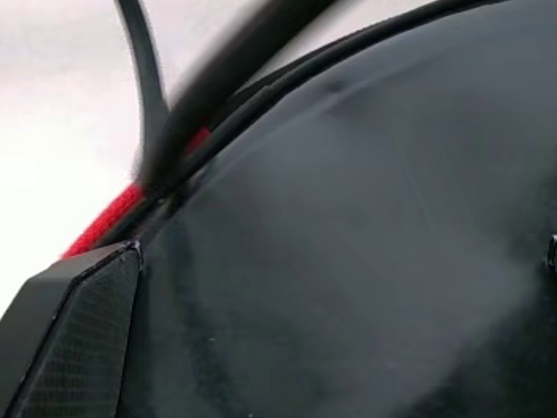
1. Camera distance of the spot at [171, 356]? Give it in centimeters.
Looks like 9.5 cm.
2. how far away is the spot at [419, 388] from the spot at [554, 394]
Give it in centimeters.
Just about 2.1 cm.
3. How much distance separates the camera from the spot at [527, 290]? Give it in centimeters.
Maybe 10.4 cm.
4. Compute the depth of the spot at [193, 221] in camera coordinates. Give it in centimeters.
About 10.6 cm from the camera.
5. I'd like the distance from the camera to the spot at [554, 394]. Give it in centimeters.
9.6 cm, roughly.
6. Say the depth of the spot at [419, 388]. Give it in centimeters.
Roughly 9.6 cm.
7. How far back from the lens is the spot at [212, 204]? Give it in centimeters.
Close to 10.8 cm.
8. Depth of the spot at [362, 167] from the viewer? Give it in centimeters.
I'd estimate 11.1 cm.
